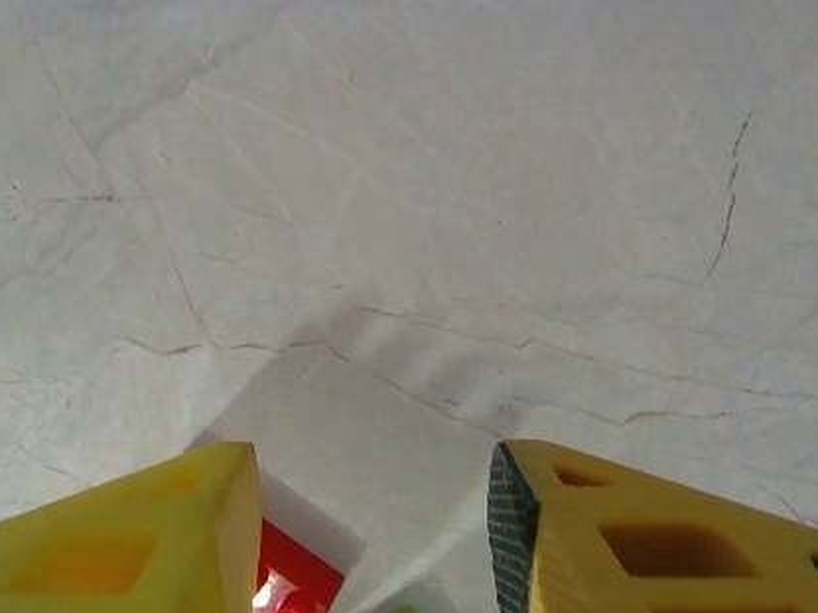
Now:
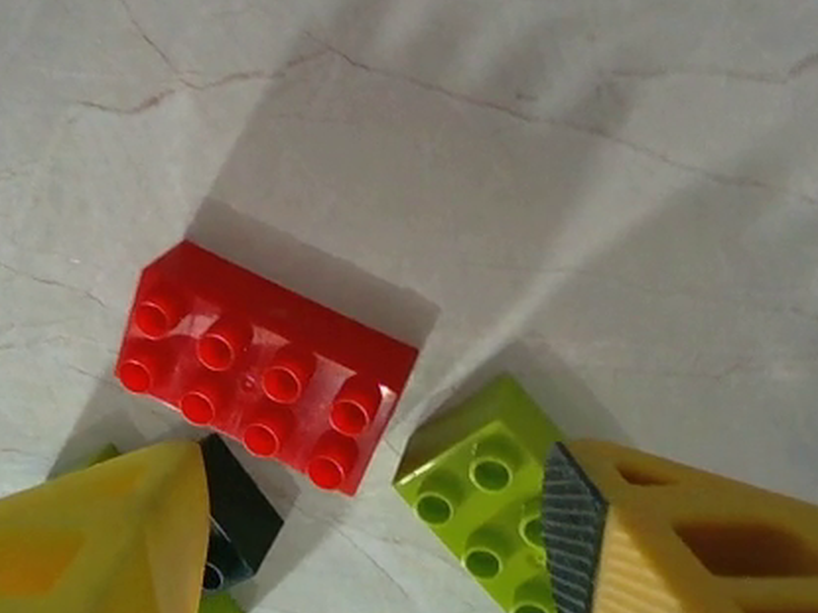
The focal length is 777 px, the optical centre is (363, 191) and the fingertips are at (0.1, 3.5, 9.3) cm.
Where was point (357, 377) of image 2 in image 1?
[298, 592]
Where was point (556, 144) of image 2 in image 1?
[468, 439]
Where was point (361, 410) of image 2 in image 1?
out of view
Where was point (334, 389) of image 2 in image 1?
[279, 599]
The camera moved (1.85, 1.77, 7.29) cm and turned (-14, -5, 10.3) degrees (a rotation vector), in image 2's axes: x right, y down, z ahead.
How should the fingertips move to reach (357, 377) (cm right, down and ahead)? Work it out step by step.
Same point in image 1: (298, 592)
Lens distortion: small
Corrected for the turn = (298, 592) rotated by (14, 5, -10.3) degrees = (419, 374)
Parallax in x = 419 − 357 = 62 px
Pixels from centre = 419 − 363 = 56 px
Depth = (focal length × move right − pixels from centre × move ahead) / parallax = (777 × 1.85 − 56 × 7.29) / 62 = (1437.45 − 408.24) / 62 = 1029.21 / 62 = 16.6 cm
Right of the camera = (x − centre x) × depth / focal length = (357 − 363) × 16.6 / 777 = -0.1 cm
Down from the camera = (y − centre y) × depth / focal length = (377 − 191) × 16.6 / 777 = 4.0 cm
Offset = (right, down, depth) − fingertips = (-0.1, 4.0, 16.6) − (0.1, 3.5, 9.3) = (-0.2, 0.5, 7.3) cm
Between the fingers? no
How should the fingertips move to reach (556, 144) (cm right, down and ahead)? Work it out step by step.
Same point in image 1: (468, 439)
Lens distortion: small
Corrected for the turn = (468, 439) rotated by (14, 5, -10.3) degrees = (557, 217)
Parallax in y = 217 − 144 = 73 px
Pixels from centre = 217 − 191 = 26 px
Depth = (focal length × move down − pixels from centre × move ahead) / parallax = (777 × 1.77 − 26 × 7.29) / 73 = (1375.29 − 189.54) / 73 = 1185.75 / 73 = 16.2 cm
Right of the camera = (x − centre x) × depth / focal length = (556 − 363) × 16.2 / 777 = 4.0 cm
Down from the camera = (y − centre y) × depth / focal length = (144 − 191) × 16.2 / 777 = -1.0 cm
Offset = (right, down, depth) − fingertips = (4.0, -1.0, 16.2) − (0.1, 3.5, 9.3) = (3.9, -4.5, 6.9) cm
Between the fingers? no
